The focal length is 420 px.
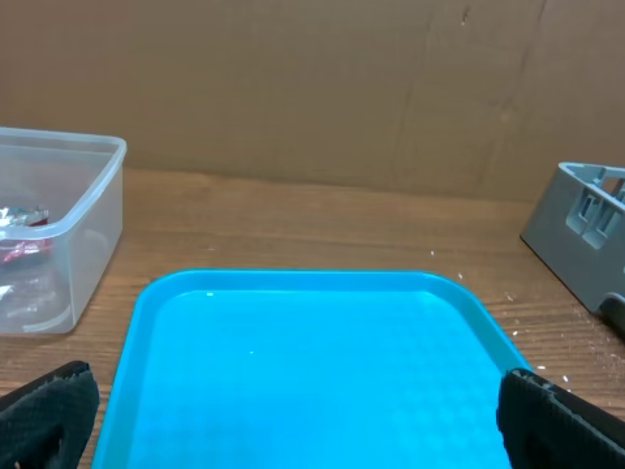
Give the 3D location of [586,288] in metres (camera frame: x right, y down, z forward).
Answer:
(0.284, 0.056, 0.443)

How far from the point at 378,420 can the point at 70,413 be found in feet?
0.784

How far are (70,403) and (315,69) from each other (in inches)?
20.65

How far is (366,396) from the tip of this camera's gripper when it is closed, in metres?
0.225

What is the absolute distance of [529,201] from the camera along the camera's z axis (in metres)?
0.675

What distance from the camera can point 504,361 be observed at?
341 mm

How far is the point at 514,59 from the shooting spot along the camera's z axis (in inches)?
22.18

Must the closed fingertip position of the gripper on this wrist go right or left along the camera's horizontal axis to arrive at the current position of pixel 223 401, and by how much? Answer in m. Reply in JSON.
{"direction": "left", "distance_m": 0.056}

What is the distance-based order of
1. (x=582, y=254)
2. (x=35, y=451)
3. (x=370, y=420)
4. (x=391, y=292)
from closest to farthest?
(x=35, y=451)
(x=370, y=420)
(x=391, y=292)
(x=582, y=254)

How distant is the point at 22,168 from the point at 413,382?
1.331 ft

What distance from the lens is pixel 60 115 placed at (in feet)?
1.772

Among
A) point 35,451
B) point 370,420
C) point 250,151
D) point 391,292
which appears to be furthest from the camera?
point 250,151

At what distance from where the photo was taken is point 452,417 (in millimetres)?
296

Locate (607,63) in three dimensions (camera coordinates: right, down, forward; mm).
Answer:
(398, -232, 579)

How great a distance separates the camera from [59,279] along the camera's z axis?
284 mm

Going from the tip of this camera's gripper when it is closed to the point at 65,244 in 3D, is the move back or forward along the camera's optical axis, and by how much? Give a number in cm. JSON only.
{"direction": "forward", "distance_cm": 17.3}

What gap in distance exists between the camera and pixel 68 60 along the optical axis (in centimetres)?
50.9

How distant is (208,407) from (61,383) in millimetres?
212

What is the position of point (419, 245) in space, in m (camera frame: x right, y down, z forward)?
(0.127, 0.013, 0.507)

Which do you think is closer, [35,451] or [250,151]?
[35,451]

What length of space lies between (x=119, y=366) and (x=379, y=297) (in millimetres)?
232

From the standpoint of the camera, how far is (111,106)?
0.541 m

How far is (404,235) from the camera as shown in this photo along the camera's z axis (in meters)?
0.524

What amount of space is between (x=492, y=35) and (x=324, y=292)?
1.332 ft

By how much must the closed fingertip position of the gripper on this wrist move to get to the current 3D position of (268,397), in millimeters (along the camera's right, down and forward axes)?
(-26, 78, 192)

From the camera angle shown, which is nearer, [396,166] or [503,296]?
[503,296]

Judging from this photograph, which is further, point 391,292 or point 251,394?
point 391,292
